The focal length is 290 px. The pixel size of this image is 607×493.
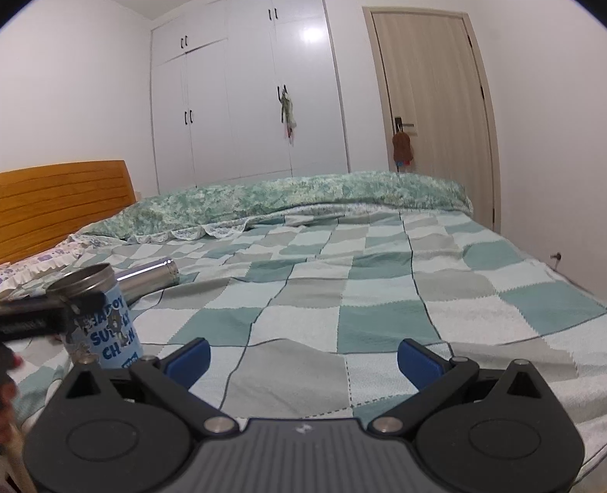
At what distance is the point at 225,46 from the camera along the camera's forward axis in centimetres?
200.4

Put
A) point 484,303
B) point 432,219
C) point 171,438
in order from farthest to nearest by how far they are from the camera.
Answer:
1. point 432,219
2. point 484,303
3. point 171,438

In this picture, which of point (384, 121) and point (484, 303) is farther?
point (384, 121)

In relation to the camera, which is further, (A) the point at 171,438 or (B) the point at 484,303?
(B) the point at 484,303

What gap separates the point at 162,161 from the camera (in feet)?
7.74

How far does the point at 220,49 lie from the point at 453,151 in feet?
6.96

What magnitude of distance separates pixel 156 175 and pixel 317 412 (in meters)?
2.74

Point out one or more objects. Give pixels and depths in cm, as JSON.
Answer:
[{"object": "rolled green quilt", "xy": [304, 195], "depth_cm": 101.7}]

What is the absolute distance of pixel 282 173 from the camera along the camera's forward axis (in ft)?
7.20

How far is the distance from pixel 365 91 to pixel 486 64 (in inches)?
43.60

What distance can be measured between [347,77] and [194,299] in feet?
6.92

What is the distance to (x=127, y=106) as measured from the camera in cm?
194.1

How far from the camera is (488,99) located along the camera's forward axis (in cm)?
173.1

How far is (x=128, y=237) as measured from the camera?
114.4 centimetres

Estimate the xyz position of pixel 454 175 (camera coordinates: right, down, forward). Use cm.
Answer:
(115.8, -57.3, 194.9)

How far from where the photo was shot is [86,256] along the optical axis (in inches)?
35.50

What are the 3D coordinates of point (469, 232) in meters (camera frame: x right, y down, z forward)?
(0.369, -0.038, 0.562)

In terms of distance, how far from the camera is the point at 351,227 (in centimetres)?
81.1
